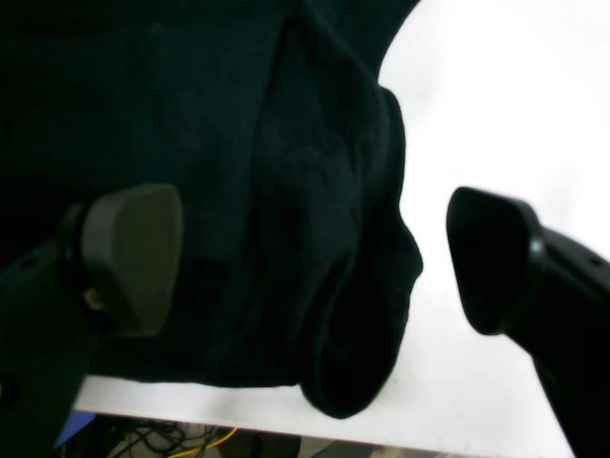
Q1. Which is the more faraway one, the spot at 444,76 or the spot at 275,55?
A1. The spot at 444,76 sits farther back.

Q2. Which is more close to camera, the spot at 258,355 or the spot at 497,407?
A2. That would be the spot at 258,355.

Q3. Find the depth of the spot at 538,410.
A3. The camera is 17.4 centimetres from the spot at 538,410.

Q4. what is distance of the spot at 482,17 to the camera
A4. Estimated at 16.3 centimetres.

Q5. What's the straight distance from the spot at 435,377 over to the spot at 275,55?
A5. Best guess: 16.0 centimetres.

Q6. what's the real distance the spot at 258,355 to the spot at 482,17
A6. 17.8 centimetres or so.

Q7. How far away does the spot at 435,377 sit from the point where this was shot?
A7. It's roughly 17.3 centimetres from the lens.

